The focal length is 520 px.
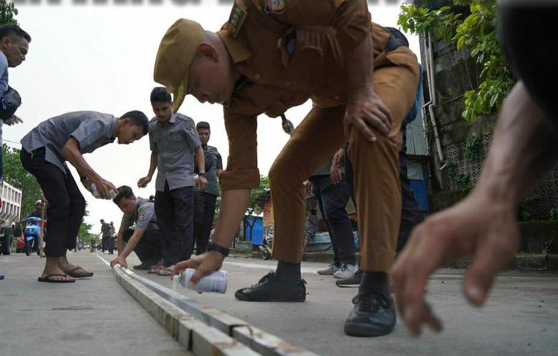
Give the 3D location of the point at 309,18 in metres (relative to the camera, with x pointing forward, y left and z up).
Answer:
(2.00, -0.12, 0.61)

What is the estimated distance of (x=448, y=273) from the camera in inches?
256

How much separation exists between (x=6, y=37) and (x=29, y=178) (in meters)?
62.3

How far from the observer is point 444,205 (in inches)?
465

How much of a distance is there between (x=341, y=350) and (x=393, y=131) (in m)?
0.87

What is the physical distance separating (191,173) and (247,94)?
3.32 m

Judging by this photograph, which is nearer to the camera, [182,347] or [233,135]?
[182,347]

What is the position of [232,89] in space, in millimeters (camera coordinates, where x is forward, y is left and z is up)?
(2439, 218, 417)

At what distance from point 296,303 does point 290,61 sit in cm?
132

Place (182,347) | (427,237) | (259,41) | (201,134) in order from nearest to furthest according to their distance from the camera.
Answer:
(427,237), (182,347), (259,41), (201,134)

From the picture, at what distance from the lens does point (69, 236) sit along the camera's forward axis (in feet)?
16.7

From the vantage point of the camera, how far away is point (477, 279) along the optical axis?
577 mm

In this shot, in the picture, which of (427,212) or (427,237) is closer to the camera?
(427,237)

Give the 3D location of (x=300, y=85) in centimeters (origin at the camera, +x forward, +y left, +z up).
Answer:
(237, -10, 42)

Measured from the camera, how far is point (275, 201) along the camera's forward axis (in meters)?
2.87

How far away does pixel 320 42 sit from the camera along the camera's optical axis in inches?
82.0

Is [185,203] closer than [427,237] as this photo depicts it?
No

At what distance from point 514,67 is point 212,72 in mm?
1702

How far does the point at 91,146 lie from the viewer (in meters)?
4.90

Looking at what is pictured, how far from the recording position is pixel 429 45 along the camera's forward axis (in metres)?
13.2

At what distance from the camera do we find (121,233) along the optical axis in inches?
314

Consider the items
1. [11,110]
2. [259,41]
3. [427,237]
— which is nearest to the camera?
[427,237]

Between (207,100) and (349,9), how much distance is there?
0.78m
